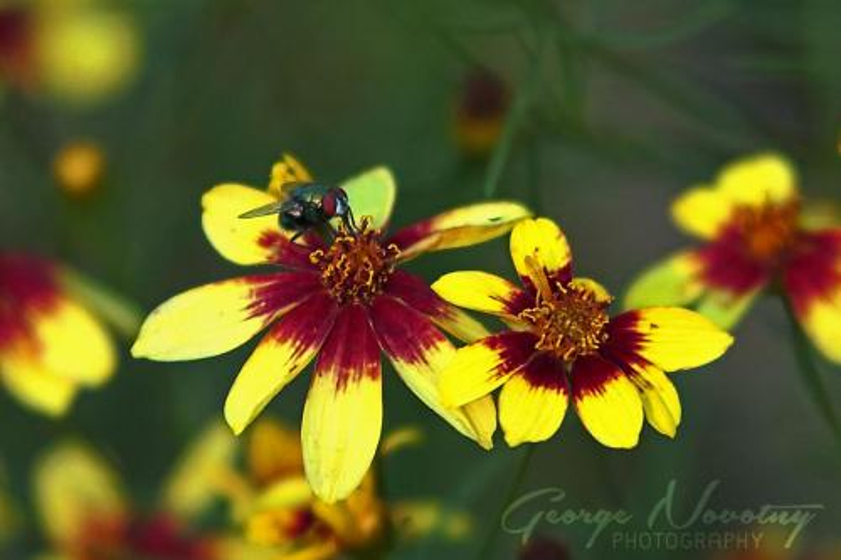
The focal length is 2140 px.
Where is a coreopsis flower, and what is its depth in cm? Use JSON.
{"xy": [328, 318], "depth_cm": 24.6}
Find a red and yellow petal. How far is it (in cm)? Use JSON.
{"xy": [343, 407], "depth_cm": 23.6}
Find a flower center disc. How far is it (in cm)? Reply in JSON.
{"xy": [569, 322], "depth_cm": 23.9}
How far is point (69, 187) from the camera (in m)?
0.323
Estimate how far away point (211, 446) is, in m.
0.316
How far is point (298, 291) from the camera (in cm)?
25.0
